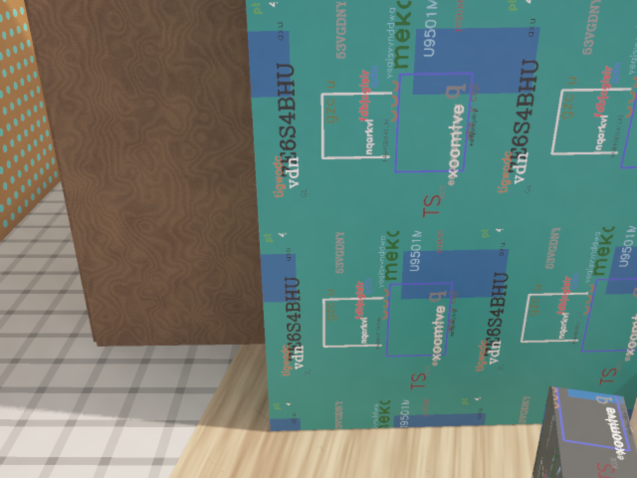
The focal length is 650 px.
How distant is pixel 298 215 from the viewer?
0.271 m

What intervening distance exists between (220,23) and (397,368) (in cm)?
18.3

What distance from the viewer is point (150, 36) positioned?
308 mm

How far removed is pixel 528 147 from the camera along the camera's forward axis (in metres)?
0.260

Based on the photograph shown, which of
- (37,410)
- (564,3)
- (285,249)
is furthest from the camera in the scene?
(37,410)

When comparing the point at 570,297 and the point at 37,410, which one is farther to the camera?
the point at 37,410

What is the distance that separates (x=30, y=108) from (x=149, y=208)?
719 mm

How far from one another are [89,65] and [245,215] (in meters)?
0.108

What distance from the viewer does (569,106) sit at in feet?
0.830

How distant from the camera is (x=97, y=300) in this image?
0.375m

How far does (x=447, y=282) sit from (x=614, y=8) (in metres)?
0.126

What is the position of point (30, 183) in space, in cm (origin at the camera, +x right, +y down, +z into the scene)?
(-42.6, -8.2, 96.0)

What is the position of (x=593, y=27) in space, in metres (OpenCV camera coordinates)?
(0.101, -0.078, 0.240)

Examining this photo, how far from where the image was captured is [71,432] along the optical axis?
32.7cm

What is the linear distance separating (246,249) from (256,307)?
0.038 meters

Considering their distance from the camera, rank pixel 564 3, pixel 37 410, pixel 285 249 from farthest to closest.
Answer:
pixel 37 410 → pixel 285 249 → pixel 564 3

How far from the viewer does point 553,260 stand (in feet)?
0.933

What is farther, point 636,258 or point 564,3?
point 636,258

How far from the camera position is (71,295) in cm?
44.3

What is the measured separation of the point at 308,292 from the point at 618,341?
149 mm

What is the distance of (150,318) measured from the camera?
1.251 feet

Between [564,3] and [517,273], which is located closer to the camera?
[564,3]

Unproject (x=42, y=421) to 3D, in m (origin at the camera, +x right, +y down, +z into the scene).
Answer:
(-0.142, 0.094, 0.334)
